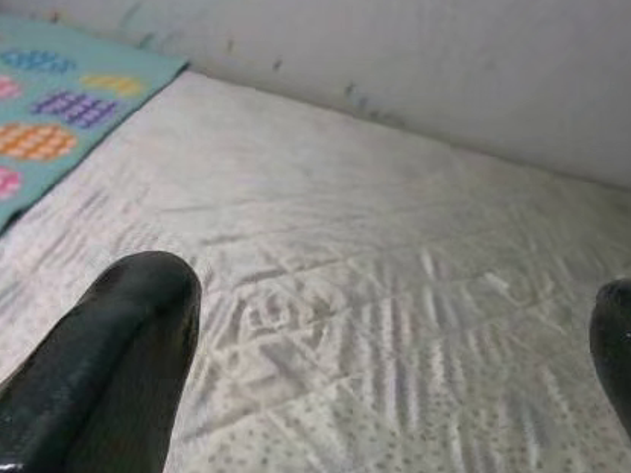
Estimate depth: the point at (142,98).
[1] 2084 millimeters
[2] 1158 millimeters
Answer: [2] 1158 millimeters
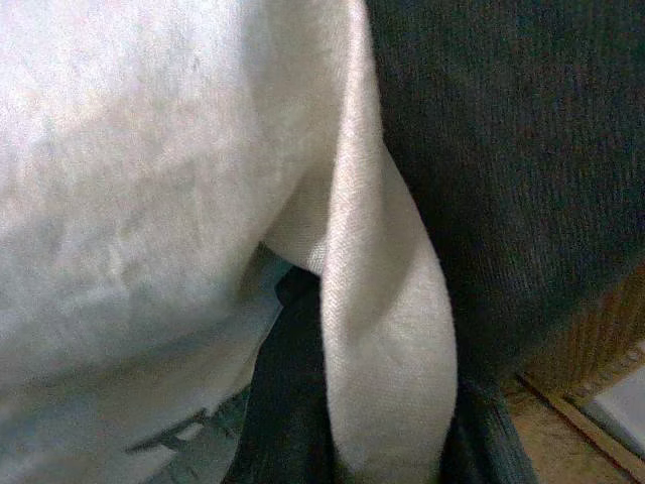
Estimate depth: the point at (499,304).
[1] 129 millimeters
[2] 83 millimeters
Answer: [2] 83 millimeters
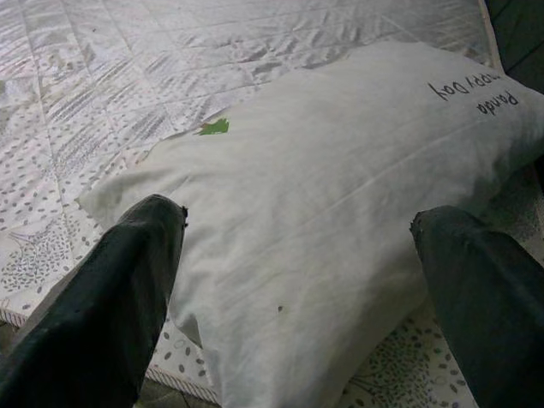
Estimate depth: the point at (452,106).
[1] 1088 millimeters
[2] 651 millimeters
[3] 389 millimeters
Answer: [3] 389 millimeters
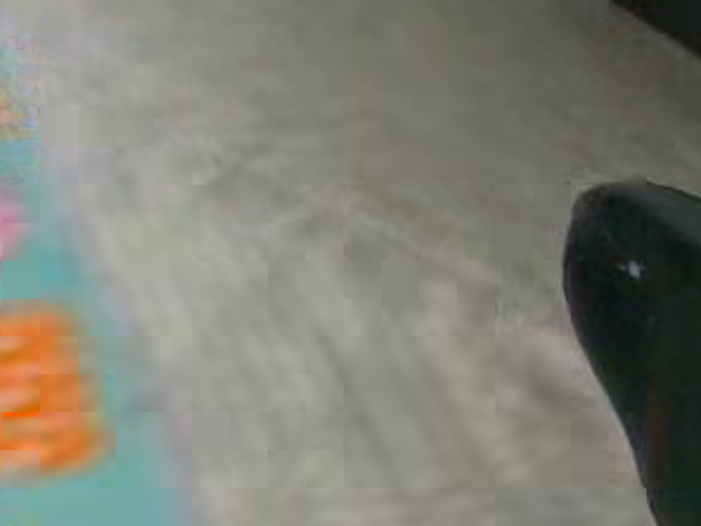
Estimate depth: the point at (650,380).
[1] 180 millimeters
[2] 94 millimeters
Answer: [2] 94 millimeters
